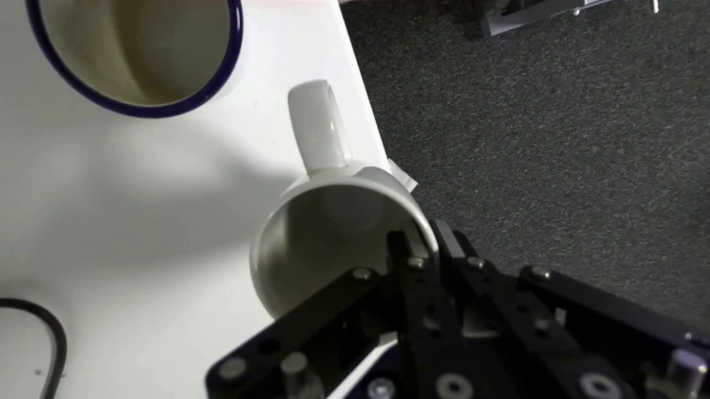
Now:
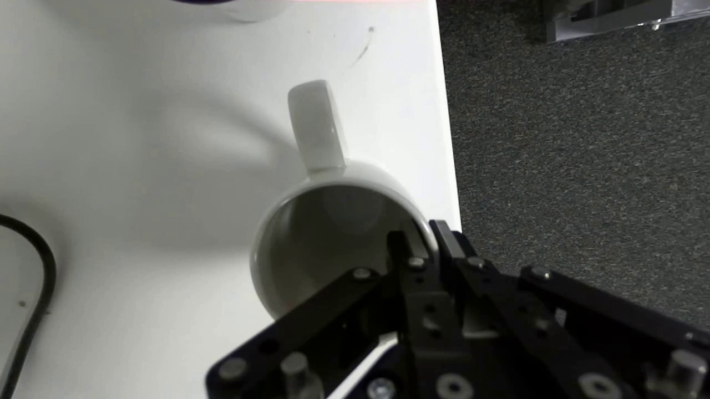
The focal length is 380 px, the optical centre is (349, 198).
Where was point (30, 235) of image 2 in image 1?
[33, 310]
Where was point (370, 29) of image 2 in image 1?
hidden
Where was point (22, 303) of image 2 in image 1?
[38, 372]
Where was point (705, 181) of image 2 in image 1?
[647, 141]
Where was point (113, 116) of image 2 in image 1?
[98, 196]
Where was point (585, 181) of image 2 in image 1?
[541, 158]
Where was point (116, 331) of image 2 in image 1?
[128, 381]
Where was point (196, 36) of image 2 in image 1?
[161, 119]
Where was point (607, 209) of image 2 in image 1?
[565, 181]
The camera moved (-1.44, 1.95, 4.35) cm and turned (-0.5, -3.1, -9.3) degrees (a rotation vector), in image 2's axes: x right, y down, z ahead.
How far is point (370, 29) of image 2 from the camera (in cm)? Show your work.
In image 1: hidden, so can't triangulate
Depth ≈ 22.2 cm
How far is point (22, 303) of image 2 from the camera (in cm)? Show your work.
In image 1: (38, 372)
Lens distortion: small
Corrected for the turn = (38, 372) rotated by (0.5, 3.1, 9.3) degrees = (50, 312)
Parallax in x = 50 - 22 = 28 px
Pixels from centre = 50 - 349 = -299 px
Depth = (focal length × move right - pixels from centre × move ahead) / parallax = (380 × (-1.44) - (-299) × 4.35) / 28 = (-547.2 - (-1300.65)) / 28 = 753.45 / 28 = 26.9 cm
